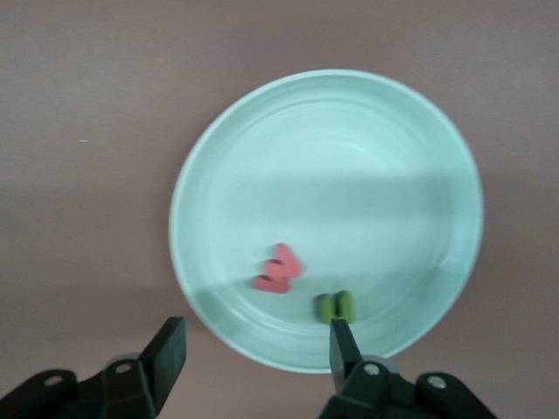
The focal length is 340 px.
Q1. Determine whether the surface at (151, 96) is located at a distance greater than 11 centimeters from the camera.
A1. Yes.

Q2. depth from camera for the surface at (405, 210)
[centimeters] A rough figure will do. Just the number.
A2. 23

Q3. Depth to the surface at (190, 125), please. [centimeters] A rough figure will do. Just the number.
A3. 22

